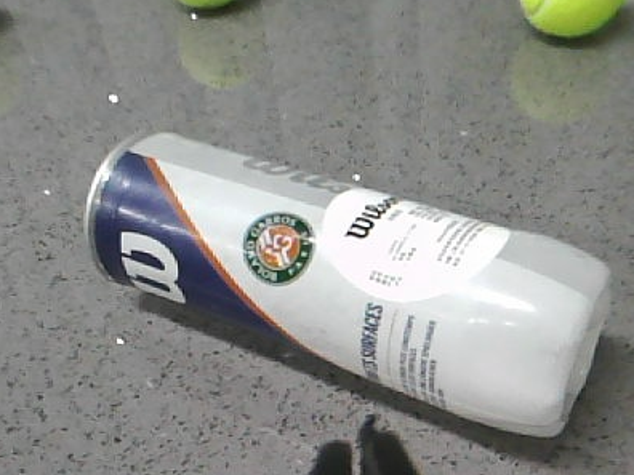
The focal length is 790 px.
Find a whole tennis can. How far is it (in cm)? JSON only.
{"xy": [471, 315], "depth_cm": 27.4}
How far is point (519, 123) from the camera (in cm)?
47.1
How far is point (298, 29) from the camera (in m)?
0.58
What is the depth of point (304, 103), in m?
0.51
